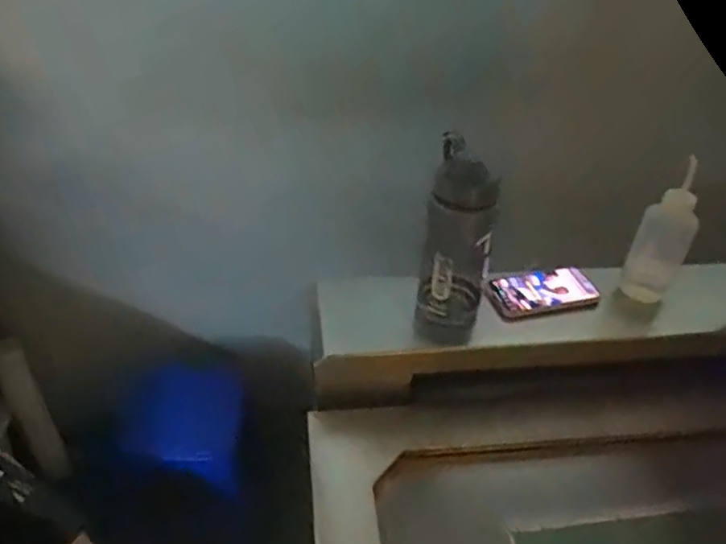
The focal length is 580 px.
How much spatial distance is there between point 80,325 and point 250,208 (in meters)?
0.58

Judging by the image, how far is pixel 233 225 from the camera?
1.32m

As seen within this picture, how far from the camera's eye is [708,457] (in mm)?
829

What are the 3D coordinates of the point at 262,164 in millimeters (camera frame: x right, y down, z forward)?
(-201, -215, 1164)

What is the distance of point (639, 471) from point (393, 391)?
356mm

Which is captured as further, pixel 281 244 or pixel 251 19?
pixel 281 244

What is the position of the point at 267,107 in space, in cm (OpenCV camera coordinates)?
(-15.5, -26.7, 94.4)

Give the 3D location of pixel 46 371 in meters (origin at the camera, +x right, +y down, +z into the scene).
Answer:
(-0.811, 0.254, 1.487)

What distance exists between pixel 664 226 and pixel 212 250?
0.98 meters

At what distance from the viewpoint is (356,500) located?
2.645 ft

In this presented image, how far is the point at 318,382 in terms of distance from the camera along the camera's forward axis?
0.79m

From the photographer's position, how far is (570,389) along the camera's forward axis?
85.3 cm

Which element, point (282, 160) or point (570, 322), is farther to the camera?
point (282, 160)

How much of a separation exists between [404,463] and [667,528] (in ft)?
1.15

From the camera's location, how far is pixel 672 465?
0.82 metres

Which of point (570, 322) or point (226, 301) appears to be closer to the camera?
point (570, 322)

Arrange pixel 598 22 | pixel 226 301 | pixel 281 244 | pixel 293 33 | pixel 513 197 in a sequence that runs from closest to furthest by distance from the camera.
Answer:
pixel 293 33, pixel 598 22, pixel 513 197, pixel 281 244, pixel 226 301

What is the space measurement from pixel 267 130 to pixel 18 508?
0.79 metres

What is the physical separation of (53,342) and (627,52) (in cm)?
140.9

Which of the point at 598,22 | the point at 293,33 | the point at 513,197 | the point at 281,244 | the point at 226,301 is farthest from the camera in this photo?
the point at 226,301

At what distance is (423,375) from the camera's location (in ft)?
2.68

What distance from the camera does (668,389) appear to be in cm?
86.4

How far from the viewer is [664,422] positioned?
2.773ft
